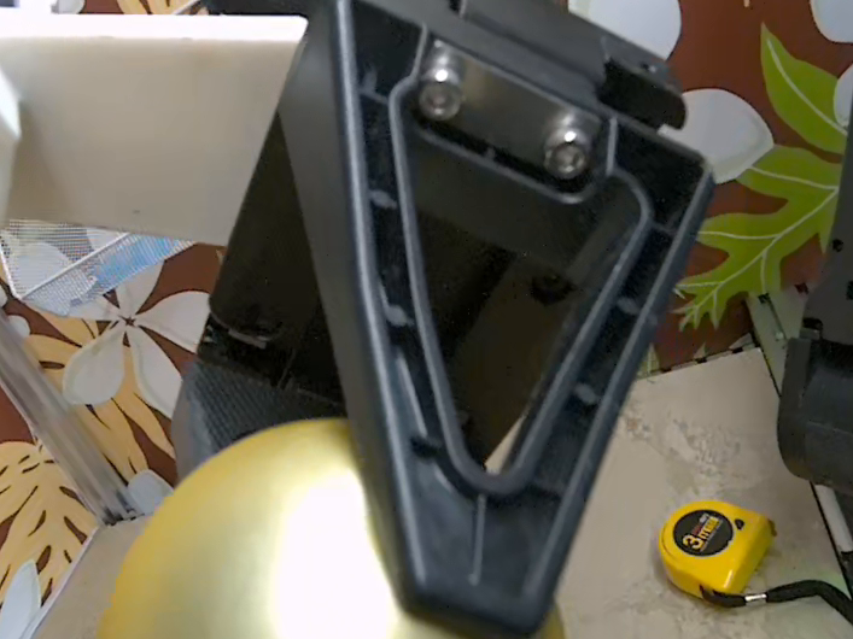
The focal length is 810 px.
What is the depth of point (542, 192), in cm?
12.0
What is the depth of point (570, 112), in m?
0.12
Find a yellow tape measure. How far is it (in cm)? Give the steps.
Position in the image: (712, 538)
Endpoints: (697, 596), (726, 503)
Size in the image = sqrt((726 - 697)**2 + (596 - 503)**2) = 97 px
Real size ~ 5.8 cm
Depth = focal length * real size / size in the image = 810 * 5.8 / 97 = 48.4 cm
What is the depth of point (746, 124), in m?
0.63
